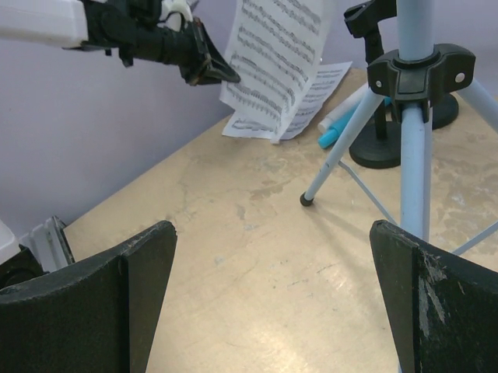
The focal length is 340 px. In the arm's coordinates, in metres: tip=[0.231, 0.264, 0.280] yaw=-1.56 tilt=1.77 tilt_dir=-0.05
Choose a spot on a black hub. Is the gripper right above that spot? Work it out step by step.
Black hub: pixel (415, 71)
Going straight down, the gripper lands: below the picture
Offset right in the picture ≈ 0.090 m
Offset up in the picture ≈ 0.087 m
Picture right, in the arm's axes = (cos(yaw), sin(yaw)) = (cos(-1.56), sin(-1.56)) = (0.011, -1.000)
Picture up, in the arm's axes = (-sin(yaw), cos(yaw)) = (1.000, 0.011)
Move = offset right * picture right + offset up * picture up = 0.090 * (0.011, -1.000) + 0.087 * (1.000, 0.011) = (0.088, -0.089) m
Goal = tip + move = (0.231, 0.264) + (0.088, -0.089) = (0.319, 0.175) m
Distance to move = sqrt(0.088^2 + (-0.089)^2) = 0.125 m
Lined up (within 0.02 m)? 0.125 >= 0.02, so no
